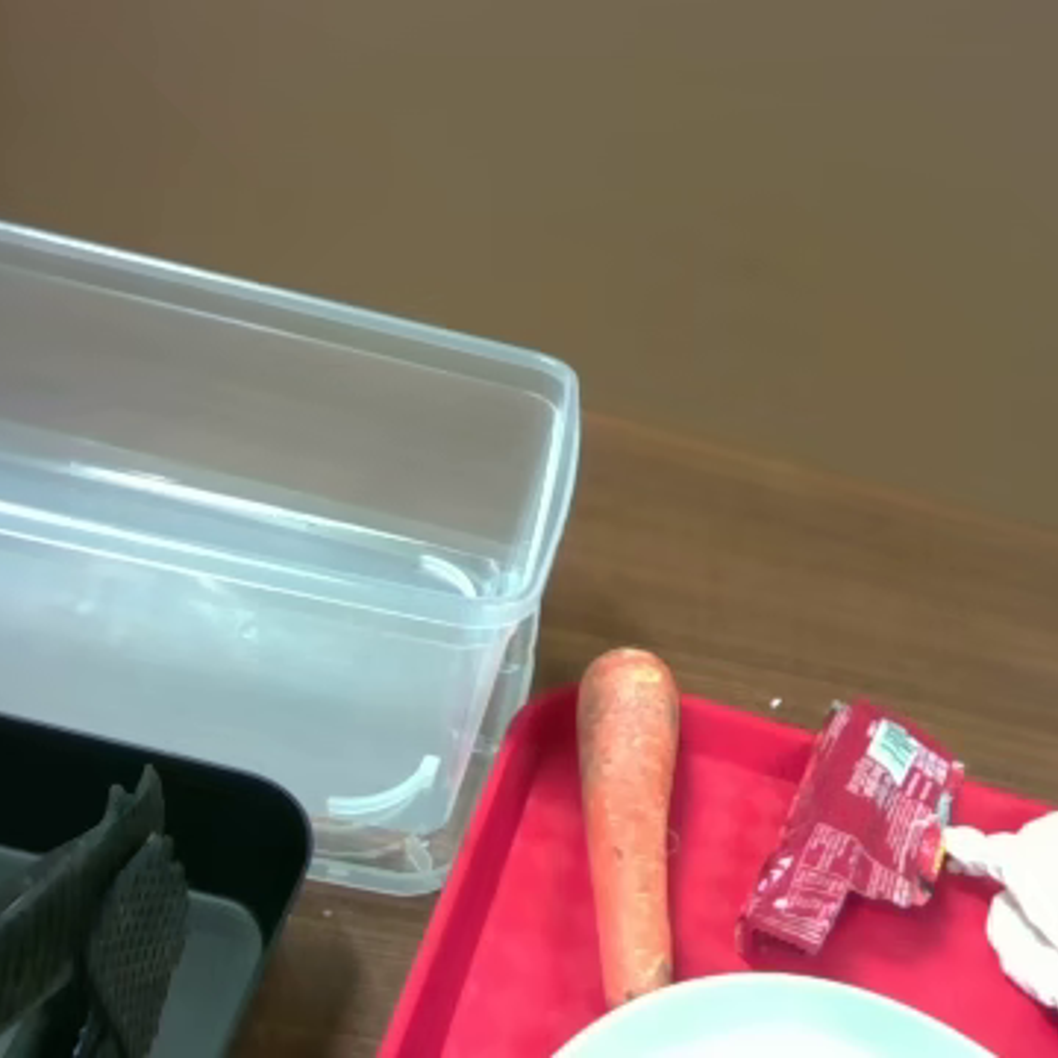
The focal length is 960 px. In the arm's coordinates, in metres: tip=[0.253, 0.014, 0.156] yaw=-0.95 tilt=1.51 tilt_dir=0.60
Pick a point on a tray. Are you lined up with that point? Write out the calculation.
Tray: at (501, 997)
Where the gripper would land, going straight down: below the picture
Error right in the picture ≈ 0.007 m
Error up in the picture ≈ 0.096 m
Picture right, in the arm's axes = (cos(yaw), sin(yaw)) = (cos(-0.95), sin(-0.95)) = (0.582, -0.813)
Picture up, in the arm's axes = (-sin(yaw), cos(yaw)) = (0.813, 0.582)
Move = error right * picture right + error up * picture up = 0.007 * (0.582, -0.813) + 0.096 * (0.813, 0.582) = (0.082, 0.050) m
Target = tip + move = (0.253, 0.014) + (0.082, 0.050) = (0.335, 0.064) m
Distance to move = sqrt(0.082^2 + 0.050^2) = 0.096 m
Lined up (within 0.02 m)? 0.096 >= 0.02, so no
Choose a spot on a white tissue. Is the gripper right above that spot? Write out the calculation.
White tissue: at (1041, 862)
Where the gripper would land, going straight down: below the picture
Error right in the picture ≈ 0.176 m
Error up in the picture ≈ 0.153 m
Picture right, in the arm's axes = (cos(yaw), sin(yaw)) = (cos(-0.95), sin(-0.95)) = (0.582, -0.813)
Picture up, in the arm's axes = (-sin(yaw), cos(yaw)) = (0.813, 0.582)
Move = error right * picture right + error up * picture up = 0.176 * (0.582, -0.813) + 0.153 * (0.813, 0.582) = (0.227, -0.054) m
Target = tip + move = (0.253, 0.014) + (0.227, -0.054) = (0.480, -0.040) m
Distance to move = sqrt(0.227^2 + (-0.054)^2) = 0.233 m
Lined up (within 0.02 m)? 0.233 >= 0.02, so no
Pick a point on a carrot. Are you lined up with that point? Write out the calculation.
Carrot: at (630, 700)
Where the gripper would land, going straight down: below the picture
Error right in the picture ≈ 0.033 m
Error up in the picture ≈ 0.185 m
Picture right, in the arm's axes = (cos(yaw), sin(yaw)) = (cos(-0.95), sin(-0.95)) = (0.582, -0.813)
Picture up, in the arm's axes = (-sin(yaw), cos(yaw)) = (0.813, 0.582)
Move = error right * picture right + error up * picture up = 0.033 * (0.582, -0.813) + 0.185 * (0.813, 0.582) = (0.170, 0.081) m
Target = tip + move = (0.253, 0.014) + (0.170, 0.081) = (0.423, 0.095) m
Distance to move = sqrt(0.170^2 + 0.081^2) = 0.188 m
Lined up (within 0.02 m)? 0.188 >= 0.02, so no
